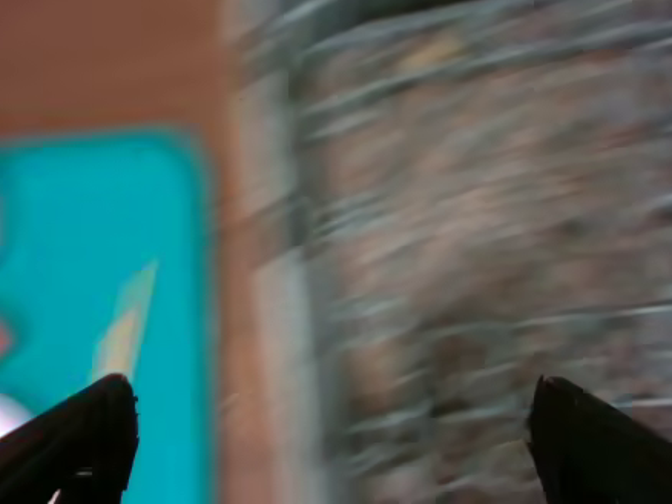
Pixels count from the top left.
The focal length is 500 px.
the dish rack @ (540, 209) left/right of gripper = right
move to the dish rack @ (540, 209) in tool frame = right 12.7 cm, down 4.8 cm, forward 21.3 cm
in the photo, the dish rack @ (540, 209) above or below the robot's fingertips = above
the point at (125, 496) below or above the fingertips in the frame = below
